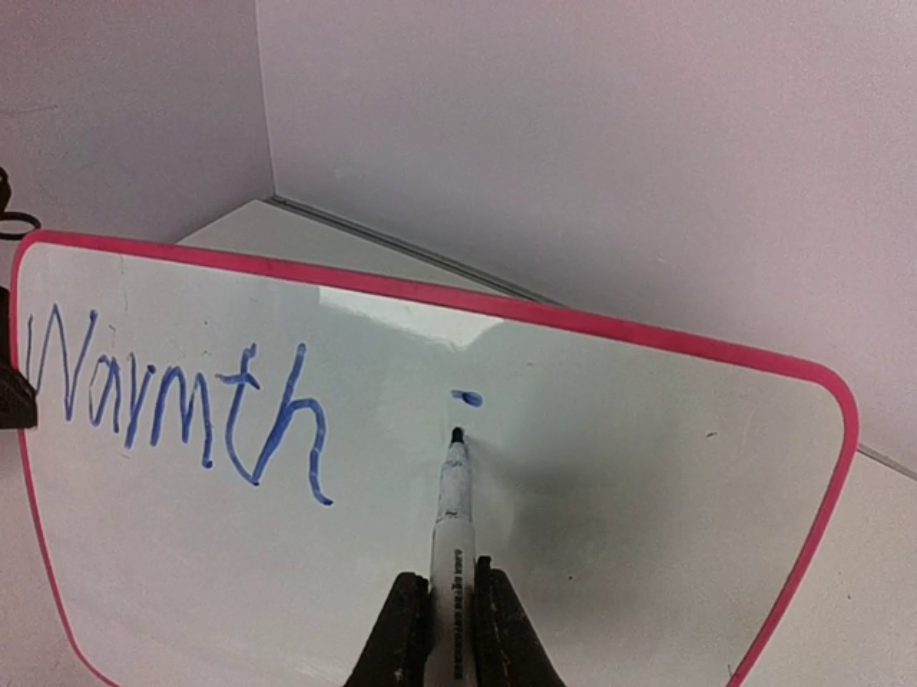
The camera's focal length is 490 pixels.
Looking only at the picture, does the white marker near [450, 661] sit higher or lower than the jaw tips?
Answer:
lower
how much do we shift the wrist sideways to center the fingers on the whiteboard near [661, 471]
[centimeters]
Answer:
right by 5.9
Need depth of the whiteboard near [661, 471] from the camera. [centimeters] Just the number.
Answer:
13.0
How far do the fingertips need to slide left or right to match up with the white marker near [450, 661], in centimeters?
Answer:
left by 0.2
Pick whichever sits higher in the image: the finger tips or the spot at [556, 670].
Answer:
the finger tips
